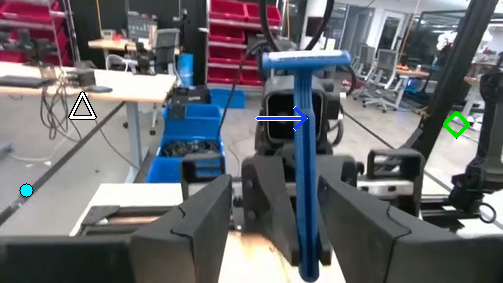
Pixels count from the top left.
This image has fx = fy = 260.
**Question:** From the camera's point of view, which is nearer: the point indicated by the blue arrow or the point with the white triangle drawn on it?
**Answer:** The point indicated by the blue arrow.

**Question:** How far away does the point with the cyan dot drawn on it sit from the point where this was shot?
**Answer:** ~1.78 m.

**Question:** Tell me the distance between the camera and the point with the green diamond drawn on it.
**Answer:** ~4.53 m.

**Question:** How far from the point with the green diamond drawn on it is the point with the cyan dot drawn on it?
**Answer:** ~5.99 m.

